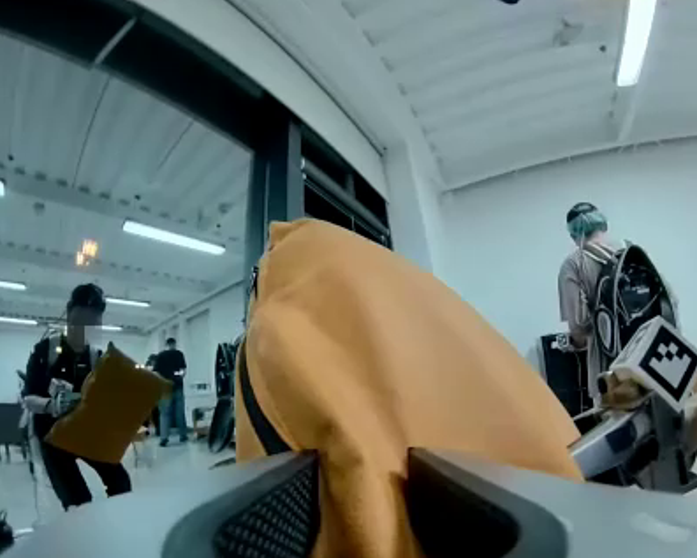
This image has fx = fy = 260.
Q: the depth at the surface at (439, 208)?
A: Roughly 248 centimetres.
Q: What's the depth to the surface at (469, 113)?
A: Roughly 203 centimetres.
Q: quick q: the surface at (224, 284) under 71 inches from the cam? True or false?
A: False.
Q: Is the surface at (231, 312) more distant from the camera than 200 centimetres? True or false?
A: True.
